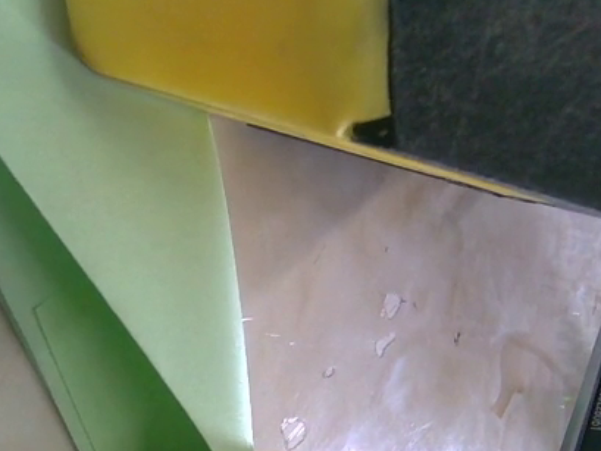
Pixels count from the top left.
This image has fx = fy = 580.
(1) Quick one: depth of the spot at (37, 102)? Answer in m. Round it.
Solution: It's 0.07m away.
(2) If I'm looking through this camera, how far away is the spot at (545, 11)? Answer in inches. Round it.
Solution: About 2in from the camera.
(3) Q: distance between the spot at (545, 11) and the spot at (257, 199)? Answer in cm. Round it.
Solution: I'd say 6cm.
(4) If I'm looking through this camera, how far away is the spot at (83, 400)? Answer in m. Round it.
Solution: Depth: 0.07m.
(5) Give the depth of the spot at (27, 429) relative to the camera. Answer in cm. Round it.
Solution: Its depth is about 7cm.
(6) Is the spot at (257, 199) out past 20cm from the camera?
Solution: No
